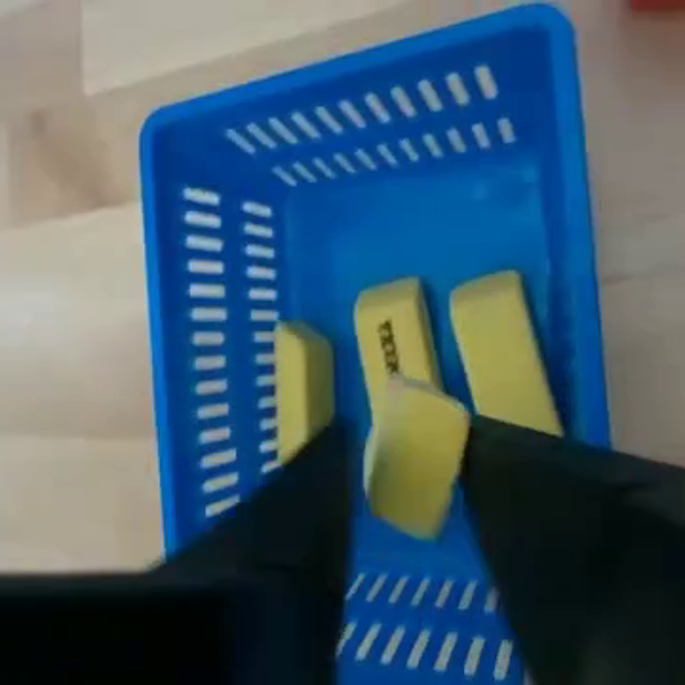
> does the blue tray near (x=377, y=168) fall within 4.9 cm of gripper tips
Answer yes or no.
No
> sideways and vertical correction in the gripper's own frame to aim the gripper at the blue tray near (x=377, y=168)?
Left 0.4 cm, then up 3.8 cm
